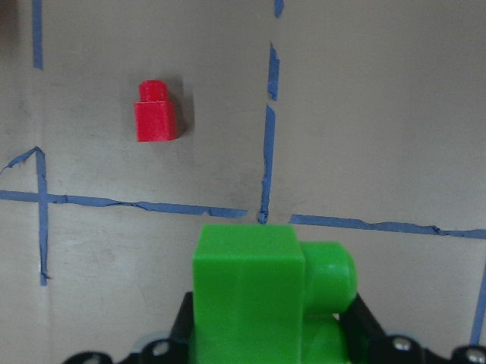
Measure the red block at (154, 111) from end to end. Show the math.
Actual size ~ 5.6 cm
Edge pixels: (151, 80), (157, 140)
Apparent size = sqrt((157 - 151)**2 + (140 - 80)**2) = 60 px
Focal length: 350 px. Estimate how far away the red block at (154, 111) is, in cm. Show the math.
Depth = focal length * actual size / apparent size = 350 * 5.6 / 60 = 32.7 cm
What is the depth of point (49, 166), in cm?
37.5
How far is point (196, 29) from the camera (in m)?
0.343
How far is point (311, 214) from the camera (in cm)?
36.7
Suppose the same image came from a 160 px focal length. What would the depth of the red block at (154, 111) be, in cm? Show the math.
Depth = focal length * actual size / apparent size = 160 * 5.6 / 60 = 14.9 cm
